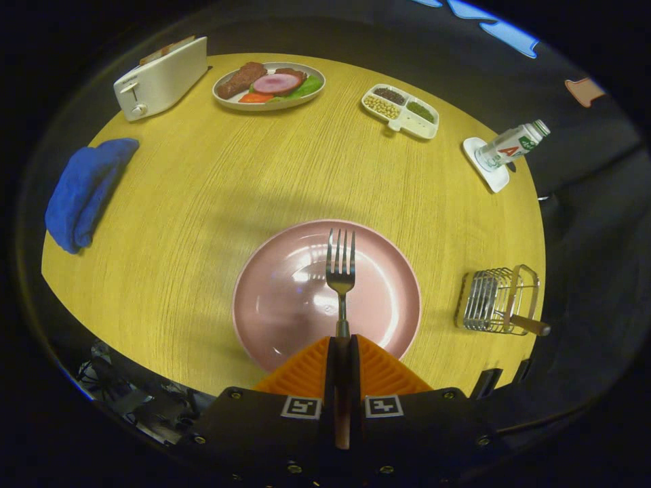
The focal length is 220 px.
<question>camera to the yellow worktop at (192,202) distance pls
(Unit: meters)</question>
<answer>The camera is 0.244 meters from the yellow worktop at (192,202).</answer>
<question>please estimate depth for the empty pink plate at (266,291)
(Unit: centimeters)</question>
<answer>22.9 centimeters or so.</answer>
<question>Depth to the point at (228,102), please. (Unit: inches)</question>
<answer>The camera is 10.2 inches from the point at (228,102).</answer>
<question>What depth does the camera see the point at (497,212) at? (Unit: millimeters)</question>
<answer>Around 362 millimeters.</answer>
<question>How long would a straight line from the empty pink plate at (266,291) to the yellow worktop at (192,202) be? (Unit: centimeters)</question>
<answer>Around 16.1 centimeters, point to point.</answer>
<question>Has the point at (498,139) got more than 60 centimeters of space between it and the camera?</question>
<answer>nope</answer>
